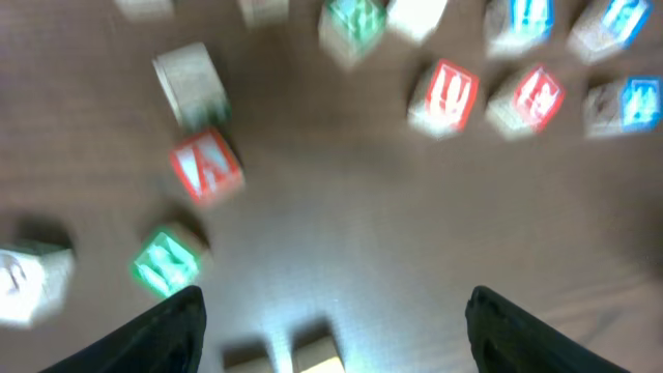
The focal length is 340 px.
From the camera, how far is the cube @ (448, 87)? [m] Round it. 0.21 m
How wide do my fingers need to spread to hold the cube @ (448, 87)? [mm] 39 mm
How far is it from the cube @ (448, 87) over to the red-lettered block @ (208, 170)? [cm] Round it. 15 cm
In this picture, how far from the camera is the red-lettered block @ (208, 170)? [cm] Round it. 18 cm
